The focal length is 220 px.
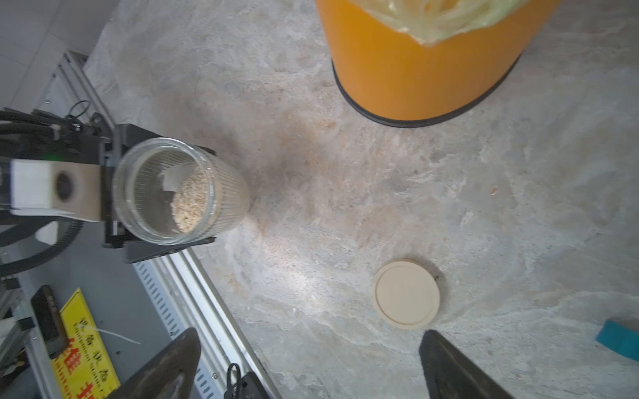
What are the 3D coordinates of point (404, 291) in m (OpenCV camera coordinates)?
(0.121, 0.099, 0.289)

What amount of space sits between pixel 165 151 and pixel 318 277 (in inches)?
9.74

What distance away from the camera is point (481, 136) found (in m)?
0.28

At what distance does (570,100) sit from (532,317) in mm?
237

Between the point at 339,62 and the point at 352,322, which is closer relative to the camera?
the point at 339,62

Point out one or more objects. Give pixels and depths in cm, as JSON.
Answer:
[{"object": "round cream lid", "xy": [405, 293], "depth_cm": 28.9}, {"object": "jar", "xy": [179, 194], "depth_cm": 21.5}]

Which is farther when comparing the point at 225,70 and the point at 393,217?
the point at 225,70

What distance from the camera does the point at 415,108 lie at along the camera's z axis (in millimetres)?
266

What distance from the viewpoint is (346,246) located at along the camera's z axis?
330 mm

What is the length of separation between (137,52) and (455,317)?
0.75 meters

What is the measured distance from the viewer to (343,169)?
0.34 metres

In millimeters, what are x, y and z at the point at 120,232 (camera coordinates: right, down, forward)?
(-198, 22, 233)

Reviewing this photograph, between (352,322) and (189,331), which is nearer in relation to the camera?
(189,331)

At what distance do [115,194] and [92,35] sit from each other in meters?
0.69

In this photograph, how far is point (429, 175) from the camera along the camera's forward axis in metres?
0.30

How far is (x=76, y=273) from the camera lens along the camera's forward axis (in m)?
0.52

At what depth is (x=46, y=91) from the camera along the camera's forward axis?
1.943ft

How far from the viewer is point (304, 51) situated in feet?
1.20
